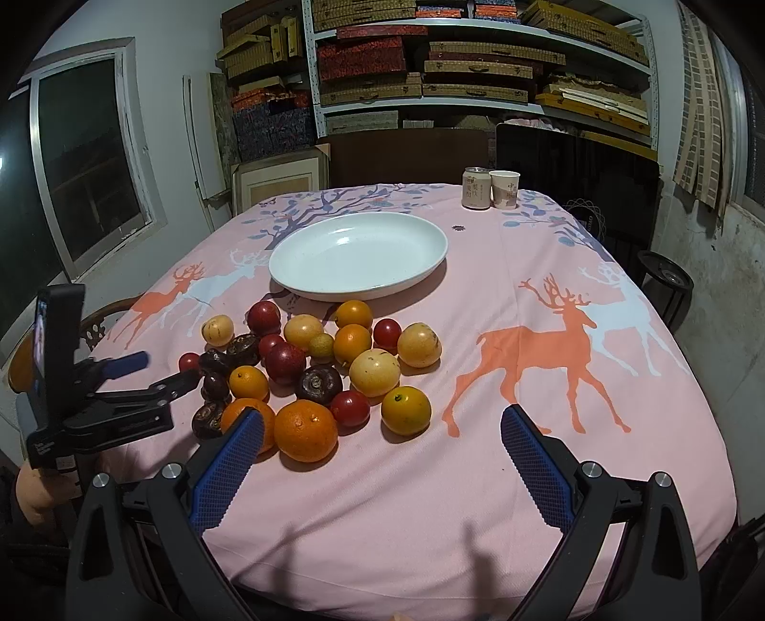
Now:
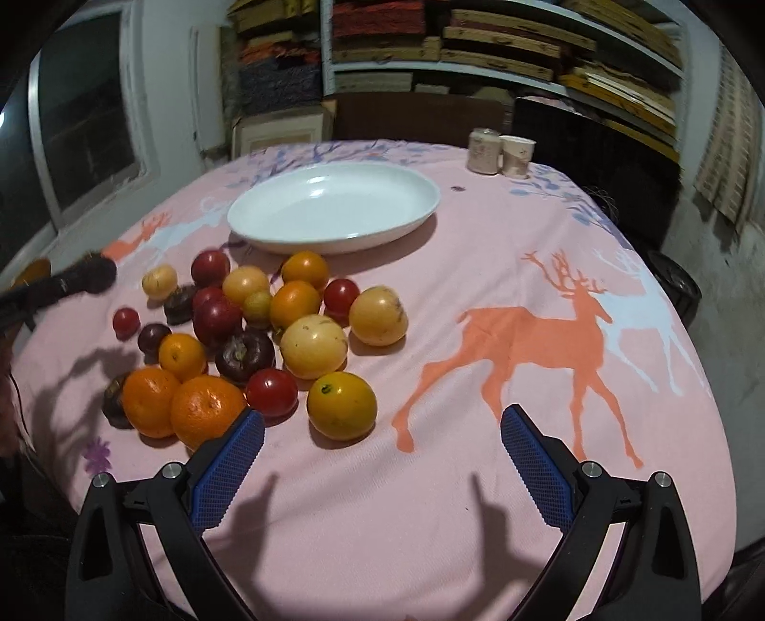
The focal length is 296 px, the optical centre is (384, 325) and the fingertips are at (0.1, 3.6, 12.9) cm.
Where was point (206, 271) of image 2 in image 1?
[262, 320]
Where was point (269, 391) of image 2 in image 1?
[351, 407]
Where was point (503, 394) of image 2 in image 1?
[516, 391]
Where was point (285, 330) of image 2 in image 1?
[352, 362]
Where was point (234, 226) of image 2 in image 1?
[278, 279]
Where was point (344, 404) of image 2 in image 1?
[411, 407]
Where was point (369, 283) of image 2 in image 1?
[407, 321]
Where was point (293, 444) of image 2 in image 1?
[371, 444]
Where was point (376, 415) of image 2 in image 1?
[431, 414]
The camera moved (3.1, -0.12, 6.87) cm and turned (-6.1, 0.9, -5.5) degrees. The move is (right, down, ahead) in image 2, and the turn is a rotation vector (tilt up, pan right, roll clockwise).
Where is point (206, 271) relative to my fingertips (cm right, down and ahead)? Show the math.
Match in image 1: (262, 320)
Lens distortion: too large to triangulate
Depth ≈ 23.1 cm
Right of the camera ≈ -16.2 cm
Down from the camera ≈ -4.9 cm
From the fingertips = (right, down, depth) − fingertips = (-16.2, -4.9, 23.1) − (0.1, 3.6, 12.9) = (-16.3, -8.5, 10.2) cm
Between the fingers? no
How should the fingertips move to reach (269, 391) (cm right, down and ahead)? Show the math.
Match in image 1: (351, 407)
Lens distortion: too large to triangulate
Depth ≈ 15.1 cm
Right of the camera ≈ -6.3 cm
Down from the camera ≈ 3.6 cm
From the fingertips = (right, down, depth) − fingertips = (-6.3, 3.6, 15.1) − (0.1, 3.6, 12.9) = (-6.4, 0.0, 2.2) cm
Between the fingers? no
